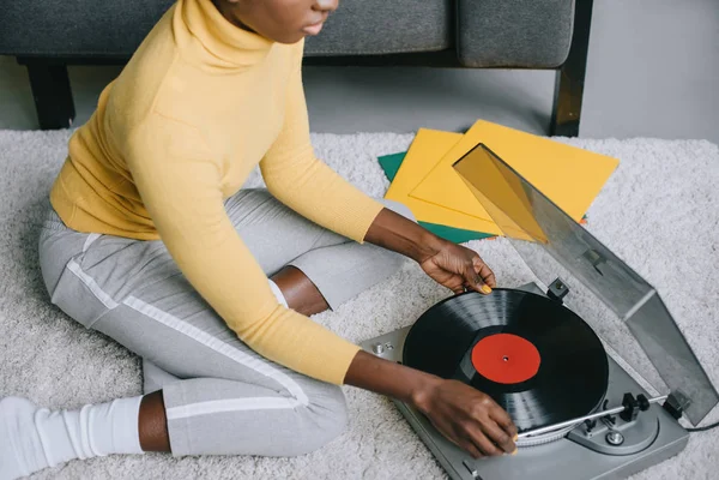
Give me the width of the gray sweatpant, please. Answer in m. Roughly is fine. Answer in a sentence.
The span of the gray sweatpant from edge to edge is 0.4 metres.

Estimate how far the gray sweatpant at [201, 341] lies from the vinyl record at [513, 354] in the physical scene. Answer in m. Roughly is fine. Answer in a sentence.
As the crow flies, the vinyl record at [513, 354] to the gray sweatpant at [201, 341] is 0.5 metres.

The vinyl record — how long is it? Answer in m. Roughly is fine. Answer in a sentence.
End to end, the vinyl record spans about 0.3 metres.

